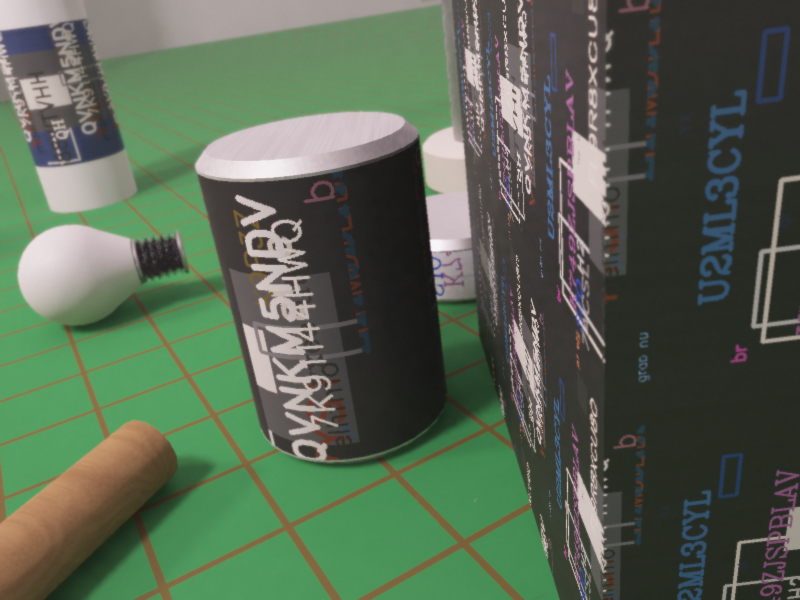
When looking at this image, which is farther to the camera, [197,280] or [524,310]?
[197,280]

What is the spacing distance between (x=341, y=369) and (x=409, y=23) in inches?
85.41

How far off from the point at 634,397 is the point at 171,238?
0.322 meters

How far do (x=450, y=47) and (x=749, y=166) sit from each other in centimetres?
42.3

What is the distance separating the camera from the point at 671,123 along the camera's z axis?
94mm

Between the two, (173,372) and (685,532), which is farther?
(173,372)

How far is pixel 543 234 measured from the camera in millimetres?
144

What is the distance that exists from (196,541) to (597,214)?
17.5 centimetres

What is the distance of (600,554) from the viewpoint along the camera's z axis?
0.425ft

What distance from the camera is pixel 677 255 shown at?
0.336 ft

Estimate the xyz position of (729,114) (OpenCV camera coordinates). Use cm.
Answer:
(4.5, -2.5, 9.4)

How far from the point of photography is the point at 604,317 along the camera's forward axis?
0.107 meters

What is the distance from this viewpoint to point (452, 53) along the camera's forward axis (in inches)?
19.24

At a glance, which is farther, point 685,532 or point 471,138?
point 471,138

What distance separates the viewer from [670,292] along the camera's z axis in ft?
0.345

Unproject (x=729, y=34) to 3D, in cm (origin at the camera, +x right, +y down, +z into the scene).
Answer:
(4.2, -3.4, 9.0)

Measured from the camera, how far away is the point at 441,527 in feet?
0.700
